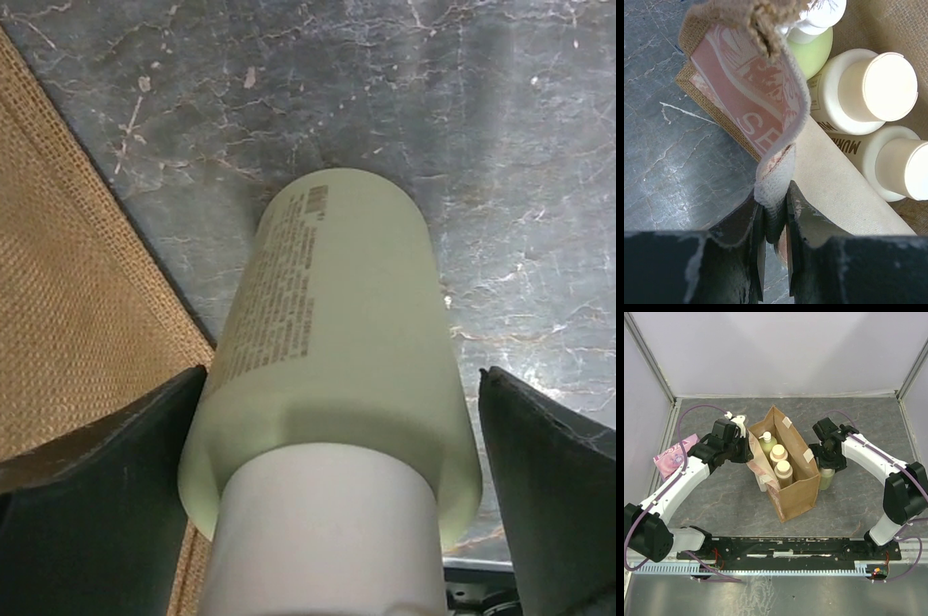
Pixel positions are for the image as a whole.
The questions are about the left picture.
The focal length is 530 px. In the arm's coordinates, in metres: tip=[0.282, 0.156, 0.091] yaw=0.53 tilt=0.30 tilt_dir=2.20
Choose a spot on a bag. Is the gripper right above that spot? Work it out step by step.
Bag: pixel (13, 243)
Spot straight below the gripper: (350, 255)
Gap right in the image ≈ -0.105 m
Gap up in the image ≈ 0.027 m
Image right, in the arm's axes = (cos(yaw), sin(yaw)) = (cos(0.53), sin(0.53)) = (0.863, 0.506)
Image up, in the arm's axes = (-sin(yaw), cos(yaw)) = (-0.506, 0.863)
Move = gap right × image right + gap up × image up = -0.105 × (0.863, 0.506) + 0.027 × (-0.506, 0.863) = (-0.104, -0.030) m
Target = tip + move = (0.282, 0.156) + (-0.104, -0.030) = (0.178, 0.126) m
Length of the move = √((-0.104)² + (-0.030)²) = 0.108 m
Lined up (within 0.02 m)? 0.108 ≥ 0.02, so no
